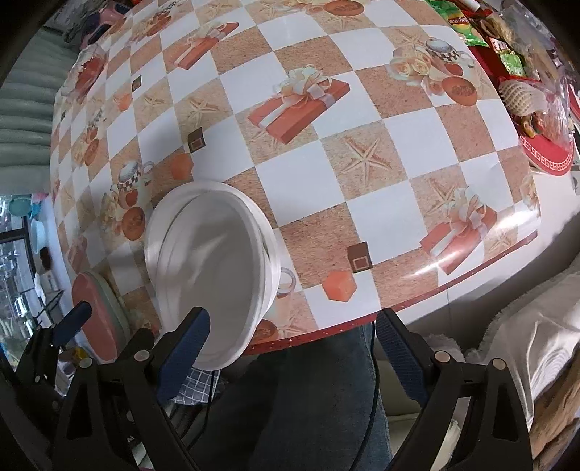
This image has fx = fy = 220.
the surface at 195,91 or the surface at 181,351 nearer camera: The surface at 181,351
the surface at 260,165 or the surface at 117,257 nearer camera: The surface at 260,165
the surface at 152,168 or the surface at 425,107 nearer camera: The surface at 425,107
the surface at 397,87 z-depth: 15.4 cm
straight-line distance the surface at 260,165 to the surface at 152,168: 14.2 cm
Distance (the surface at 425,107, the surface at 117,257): 41.7 cm
